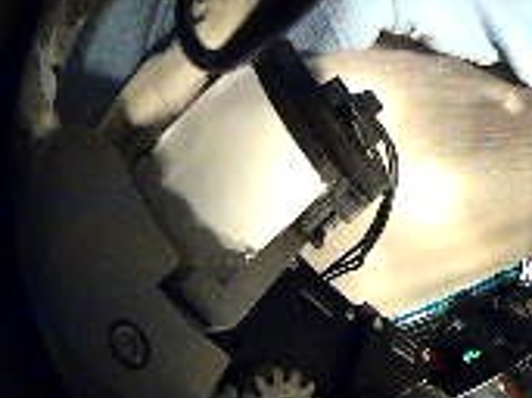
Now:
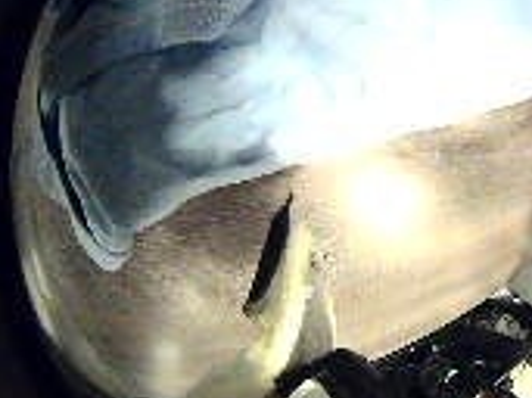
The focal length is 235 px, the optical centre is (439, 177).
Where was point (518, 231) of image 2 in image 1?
[530, 198]
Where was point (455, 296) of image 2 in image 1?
[466, 259]
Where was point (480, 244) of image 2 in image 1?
[488, 204]
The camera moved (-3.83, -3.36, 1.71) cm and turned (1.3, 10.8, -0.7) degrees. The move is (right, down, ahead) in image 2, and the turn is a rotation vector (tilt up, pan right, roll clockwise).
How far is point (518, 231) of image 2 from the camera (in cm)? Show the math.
In image 1: (530, 198)
Lens distortion: small
With the camera's turn undone = (530, 198) rotated by (-1.3, -10.8, 0.7) degrees = (482, 203)
Parallax in x = 482 - 518 = -36 px
Pixels from centre = 482 - 439 = 43 px
Depth = (focal length * move right - pixels from centre * move ahead) / parallax = (235 * (-3.83) - 43 * 1.71) / (-36) = (-900.05 - 73.53) / (-36) = -973.58 / (-36) = 27.0 cm
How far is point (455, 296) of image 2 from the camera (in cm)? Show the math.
In image 1: (466, 259)
Lens distortion: too large to triangulate
Depth by eye ≈ 25.2 cm
